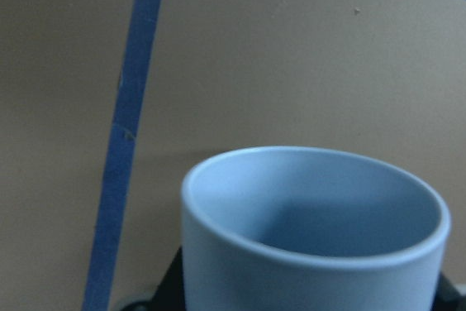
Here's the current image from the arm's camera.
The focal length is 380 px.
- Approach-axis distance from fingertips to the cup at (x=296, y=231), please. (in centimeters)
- 0.5 cm
